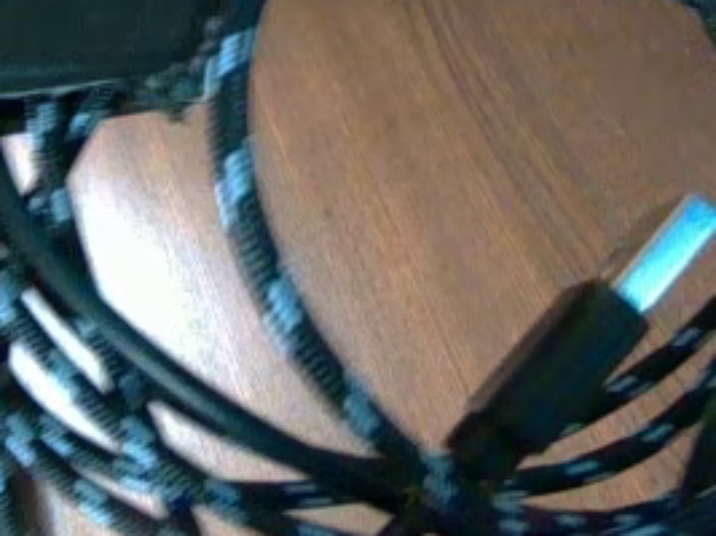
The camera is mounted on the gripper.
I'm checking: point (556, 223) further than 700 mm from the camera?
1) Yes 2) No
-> 2
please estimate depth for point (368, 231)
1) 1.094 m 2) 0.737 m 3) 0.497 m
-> 3
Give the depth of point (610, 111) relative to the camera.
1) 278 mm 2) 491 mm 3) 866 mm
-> 2
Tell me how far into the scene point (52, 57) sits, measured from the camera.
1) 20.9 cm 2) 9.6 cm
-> 2
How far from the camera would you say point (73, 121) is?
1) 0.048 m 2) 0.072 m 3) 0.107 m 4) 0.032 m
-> 3
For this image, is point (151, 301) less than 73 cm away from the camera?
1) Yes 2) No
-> 1
